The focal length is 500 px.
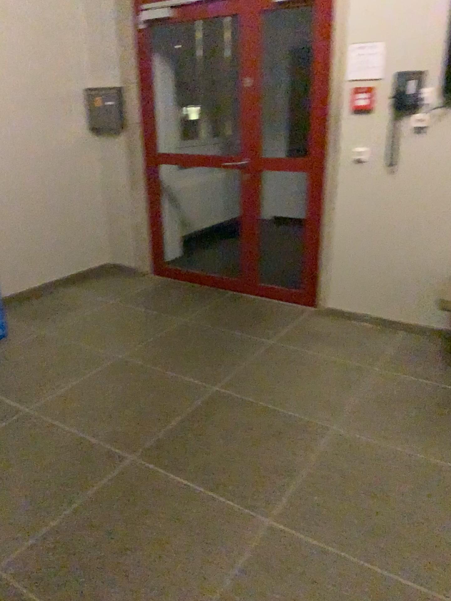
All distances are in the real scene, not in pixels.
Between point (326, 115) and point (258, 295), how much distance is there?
142cm

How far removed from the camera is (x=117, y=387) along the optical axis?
2777mm

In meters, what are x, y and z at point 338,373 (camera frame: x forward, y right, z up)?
(2.88, 0.66, -0.46)

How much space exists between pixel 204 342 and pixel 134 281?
1.37m

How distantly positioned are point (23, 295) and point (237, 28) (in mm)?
2643

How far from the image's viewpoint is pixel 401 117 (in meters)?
3.03

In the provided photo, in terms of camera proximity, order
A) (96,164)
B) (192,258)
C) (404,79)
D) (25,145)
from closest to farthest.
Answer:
(404,79) → (25,145) → (96,164) → (192,258)

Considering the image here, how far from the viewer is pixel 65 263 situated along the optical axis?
4.41 m

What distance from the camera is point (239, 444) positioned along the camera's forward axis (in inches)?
90.4

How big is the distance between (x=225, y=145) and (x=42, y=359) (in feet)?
8.52

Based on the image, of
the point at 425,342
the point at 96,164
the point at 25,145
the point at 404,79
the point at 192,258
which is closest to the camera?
the point at 404,79

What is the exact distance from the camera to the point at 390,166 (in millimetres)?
3170

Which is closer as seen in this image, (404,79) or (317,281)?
(404,79)

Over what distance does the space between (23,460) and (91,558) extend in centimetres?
67

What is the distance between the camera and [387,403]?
2.57m

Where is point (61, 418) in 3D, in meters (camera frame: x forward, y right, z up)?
(2.50, -0.82, -0.62)

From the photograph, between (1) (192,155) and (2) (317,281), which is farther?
(1) (192,155)

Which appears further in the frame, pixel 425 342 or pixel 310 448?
pixel 425 342

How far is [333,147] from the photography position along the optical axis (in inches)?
133

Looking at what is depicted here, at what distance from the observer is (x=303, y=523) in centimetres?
184

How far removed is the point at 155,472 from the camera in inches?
83.5

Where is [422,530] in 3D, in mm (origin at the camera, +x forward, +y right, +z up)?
(1805, 718, -858)

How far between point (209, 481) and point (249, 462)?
21cm
